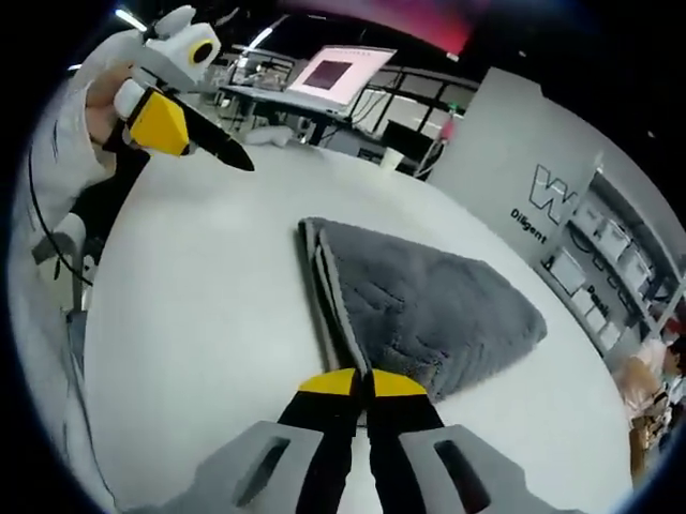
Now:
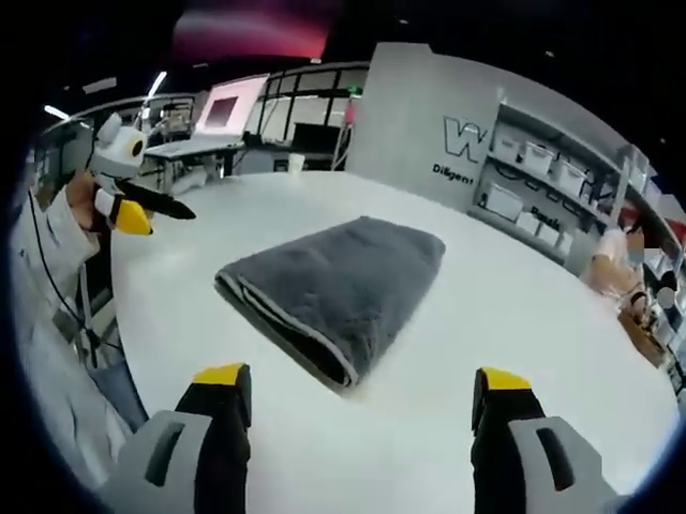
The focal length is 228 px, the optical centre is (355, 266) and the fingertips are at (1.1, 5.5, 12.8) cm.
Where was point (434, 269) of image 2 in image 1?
[528, 347]
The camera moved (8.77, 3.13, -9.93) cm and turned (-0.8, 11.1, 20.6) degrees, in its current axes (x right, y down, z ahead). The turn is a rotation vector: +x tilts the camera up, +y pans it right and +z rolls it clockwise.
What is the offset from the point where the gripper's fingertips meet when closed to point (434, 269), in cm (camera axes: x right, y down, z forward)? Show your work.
Match in image 1: (528, 347)
Lens distortion: too large to triangulate
Estimated depth: about 35.6 cm
Right of the camera: about 12.9 cm
Down from the camera: about 0.5 cm
From the fingertips = (right, down, depth) - fingertips = (12.9, 0.5, 35.6) - (1.1, 5.5, 12.8) = (11.8, -5.0, 22.8) cm
Between the fingers? no
